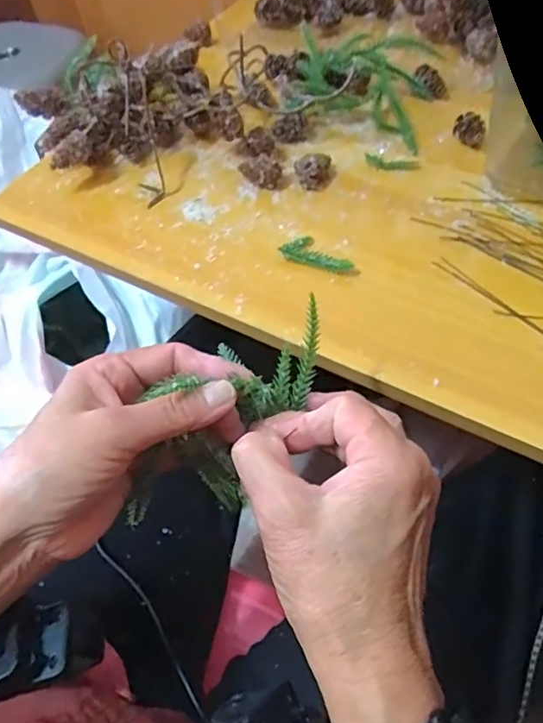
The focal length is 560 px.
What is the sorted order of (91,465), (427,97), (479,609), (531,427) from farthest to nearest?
1. (427,97)
2. (479,609)
3. (531,427)
4. (91,465)

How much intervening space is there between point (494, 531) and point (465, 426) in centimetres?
11.5

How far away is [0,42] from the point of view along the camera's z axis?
108.1cm

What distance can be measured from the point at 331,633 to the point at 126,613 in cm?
22.5

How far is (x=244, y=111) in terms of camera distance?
0.517 metres

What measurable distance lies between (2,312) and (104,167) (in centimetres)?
46.0

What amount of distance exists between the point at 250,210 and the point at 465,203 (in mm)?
167

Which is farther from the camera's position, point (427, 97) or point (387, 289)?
point (427, 97)

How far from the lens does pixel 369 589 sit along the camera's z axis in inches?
8.04

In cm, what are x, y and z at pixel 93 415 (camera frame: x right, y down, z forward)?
(-7.7, 2.3, 24.3)

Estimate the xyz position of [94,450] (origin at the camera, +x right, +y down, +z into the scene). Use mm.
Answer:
(-73, 37, 233)

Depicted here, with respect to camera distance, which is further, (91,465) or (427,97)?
(427,97)

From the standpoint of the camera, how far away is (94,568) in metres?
0.374

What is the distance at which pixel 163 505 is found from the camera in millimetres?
415

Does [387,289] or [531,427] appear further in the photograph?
[387,289]

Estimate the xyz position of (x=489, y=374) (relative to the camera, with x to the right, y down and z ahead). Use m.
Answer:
(0.135, 0.008, 0.346)

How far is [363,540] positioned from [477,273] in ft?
0.813

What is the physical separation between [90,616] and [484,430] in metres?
0.279

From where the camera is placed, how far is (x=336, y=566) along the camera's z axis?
0.207m

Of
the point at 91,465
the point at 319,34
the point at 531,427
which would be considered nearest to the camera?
the point at 91,465

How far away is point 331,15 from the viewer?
0.568 meters

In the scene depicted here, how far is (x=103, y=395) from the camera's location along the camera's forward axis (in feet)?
0.851

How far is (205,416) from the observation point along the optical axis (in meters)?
0.256
